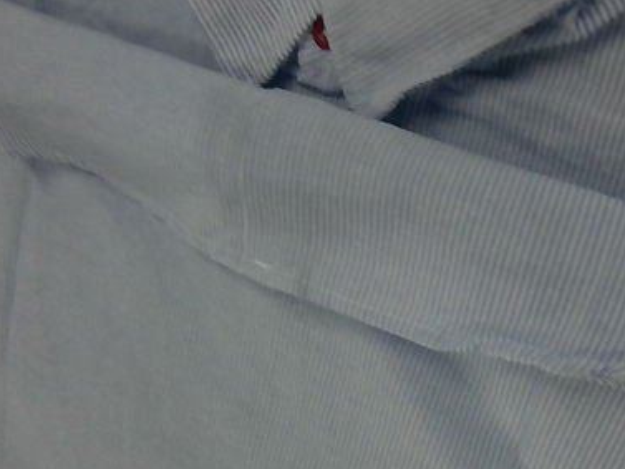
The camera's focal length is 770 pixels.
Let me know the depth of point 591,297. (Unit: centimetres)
Roughly 24.8 centimetres from the viewpoint.
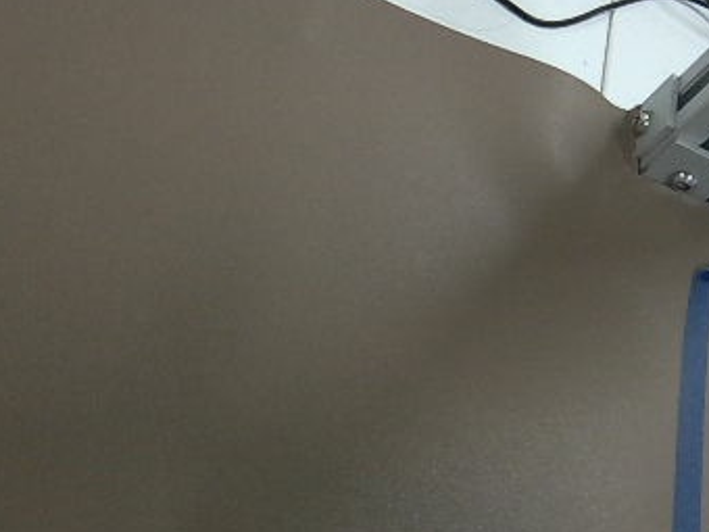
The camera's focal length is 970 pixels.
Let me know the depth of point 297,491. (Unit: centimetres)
Roughly 24.9 centimetres from the viewpoint.
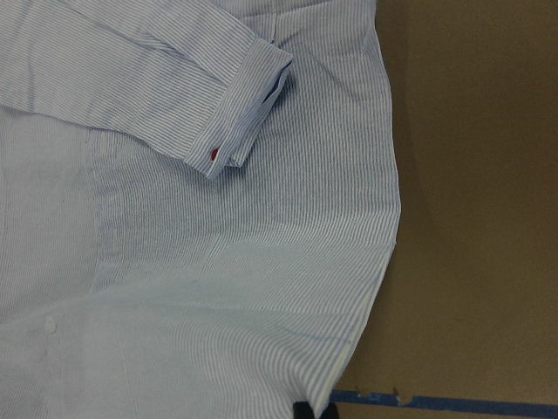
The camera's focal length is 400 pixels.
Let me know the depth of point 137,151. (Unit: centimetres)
Roughly 36.7 centimetres from the viewpoint.
